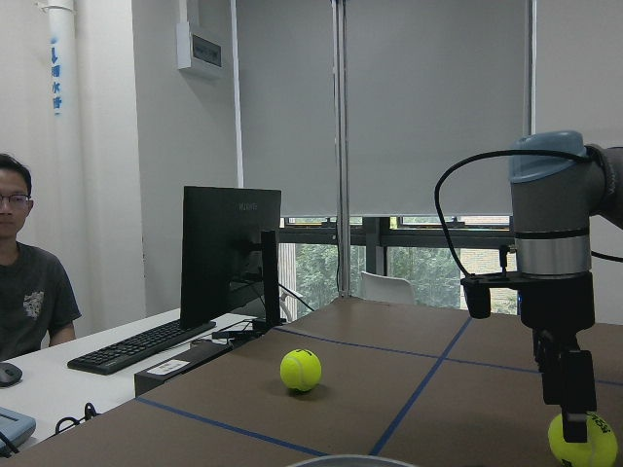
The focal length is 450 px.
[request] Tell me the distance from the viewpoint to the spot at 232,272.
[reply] Looks like 45.4 in.
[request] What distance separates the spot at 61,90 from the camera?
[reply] 88.6 in.
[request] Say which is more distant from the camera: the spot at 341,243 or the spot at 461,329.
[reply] the spot at 341,243
